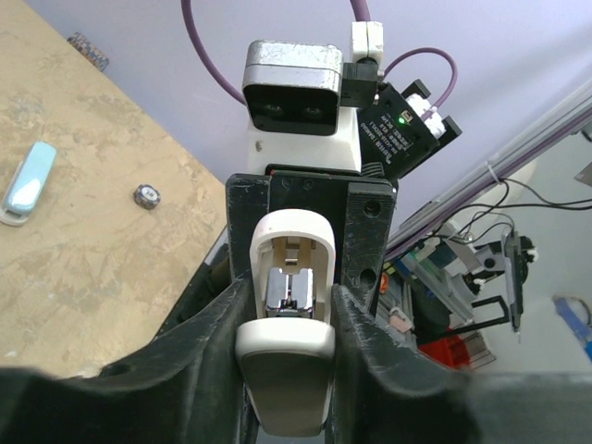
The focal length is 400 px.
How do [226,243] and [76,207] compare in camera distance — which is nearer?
[76,207]

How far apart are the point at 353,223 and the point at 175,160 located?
663mm

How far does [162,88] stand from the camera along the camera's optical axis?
814 millimetres

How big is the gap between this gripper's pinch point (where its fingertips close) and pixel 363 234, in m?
0.053

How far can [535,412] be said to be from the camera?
1.21 inches

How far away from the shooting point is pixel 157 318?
0.536m

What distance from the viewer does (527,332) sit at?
2.694 metres

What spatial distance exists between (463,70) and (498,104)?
9.5 cm

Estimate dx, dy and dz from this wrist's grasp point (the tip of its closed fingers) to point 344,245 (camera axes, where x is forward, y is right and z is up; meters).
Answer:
(0.039, 0.025, 0.014)

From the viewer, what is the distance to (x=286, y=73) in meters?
0.166

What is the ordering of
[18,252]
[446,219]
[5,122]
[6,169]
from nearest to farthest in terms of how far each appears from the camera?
[18,252] < [6,169] < [5,122] < [446,219]

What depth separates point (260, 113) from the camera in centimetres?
18.8

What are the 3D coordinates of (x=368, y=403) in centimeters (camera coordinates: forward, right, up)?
(6.2, 1.2, -2.9)

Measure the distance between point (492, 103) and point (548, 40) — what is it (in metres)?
0.131

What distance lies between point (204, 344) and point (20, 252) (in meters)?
0.474

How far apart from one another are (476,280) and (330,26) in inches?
42.08

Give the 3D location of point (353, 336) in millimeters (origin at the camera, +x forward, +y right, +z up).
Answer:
(92, 14, -27)

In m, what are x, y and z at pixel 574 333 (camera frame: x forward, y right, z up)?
(2.482, 1.814, -0.725)

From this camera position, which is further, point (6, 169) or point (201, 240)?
point (201, 240)

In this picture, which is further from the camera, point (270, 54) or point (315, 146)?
point (315, 146)

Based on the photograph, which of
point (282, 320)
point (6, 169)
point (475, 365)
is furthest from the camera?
point (475, 365)

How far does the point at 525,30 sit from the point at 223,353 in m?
0.794

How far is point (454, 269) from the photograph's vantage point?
146.5 centimetres

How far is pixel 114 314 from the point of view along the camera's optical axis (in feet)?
1.627

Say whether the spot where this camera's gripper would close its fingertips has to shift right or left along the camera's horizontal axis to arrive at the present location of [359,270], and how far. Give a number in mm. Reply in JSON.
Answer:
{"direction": "right", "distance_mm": 32}

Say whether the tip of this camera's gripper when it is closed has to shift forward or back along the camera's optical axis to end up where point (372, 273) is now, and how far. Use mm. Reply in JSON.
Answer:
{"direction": "forward", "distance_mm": 40}

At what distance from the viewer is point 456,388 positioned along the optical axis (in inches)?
1.40
